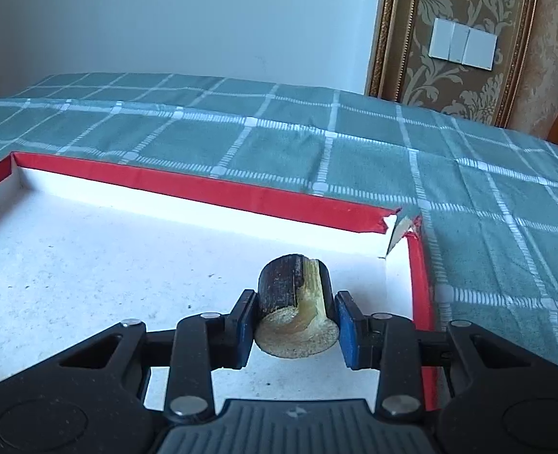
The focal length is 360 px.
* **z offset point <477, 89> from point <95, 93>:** 0.24 meters.
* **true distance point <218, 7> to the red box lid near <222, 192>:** 0.61 meters.
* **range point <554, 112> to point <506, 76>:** 0.29 meters.
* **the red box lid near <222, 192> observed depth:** 0.23 meters.
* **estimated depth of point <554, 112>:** 0.80 meters.
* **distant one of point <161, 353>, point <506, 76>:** Point <506, 76>.
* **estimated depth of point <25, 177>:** 0.25 meters.
